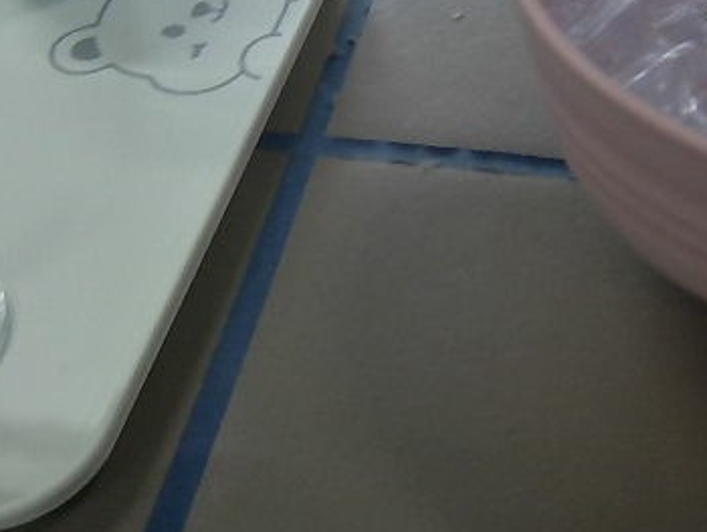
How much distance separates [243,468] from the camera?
254 millimetres

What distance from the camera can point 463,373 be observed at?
0.877 ft

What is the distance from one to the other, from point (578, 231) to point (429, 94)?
0.082 metres

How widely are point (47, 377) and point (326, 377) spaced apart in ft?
0.267

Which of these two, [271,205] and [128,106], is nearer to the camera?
[271,205]

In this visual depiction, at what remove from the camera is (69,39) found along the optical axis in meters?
0.383

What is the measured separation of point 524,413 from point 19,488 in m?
0.140

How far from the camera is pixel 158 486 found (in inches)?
10.00

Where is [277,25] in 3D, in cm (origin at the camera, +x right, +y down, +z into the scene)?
(-2.9, -9.3, 37.1)

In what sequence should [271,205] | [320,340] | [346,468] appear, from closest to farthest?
[346,468]
[320,340]
[271,205]

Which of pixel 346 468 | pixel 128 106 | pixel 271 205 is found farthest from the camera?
pixel 128 106

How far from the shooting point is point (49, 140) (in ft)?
1.129

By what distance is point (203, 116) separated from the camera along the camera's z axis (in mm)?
341

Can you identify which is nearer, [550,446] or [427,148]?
[550,446]

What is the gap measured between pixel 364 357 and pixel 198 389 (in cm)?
4.9

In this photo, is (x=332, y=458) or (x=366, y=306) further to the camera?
(x=366, y=306)

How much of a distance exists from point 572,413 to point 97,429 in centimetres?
13.1

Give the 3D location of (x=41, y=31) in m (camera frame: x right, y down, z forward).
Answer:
(-0.125, -0.094, 0.390)

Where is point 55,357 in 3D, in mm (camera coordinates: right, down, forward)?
(-88, 27, 280)

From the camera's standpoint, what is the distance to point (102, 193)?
323mm

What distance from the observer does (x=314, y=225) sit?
308 mm

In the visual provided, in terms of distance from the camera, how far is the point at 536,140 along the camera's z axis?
1.052ft

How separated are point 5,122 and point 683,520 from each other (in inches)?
10.64
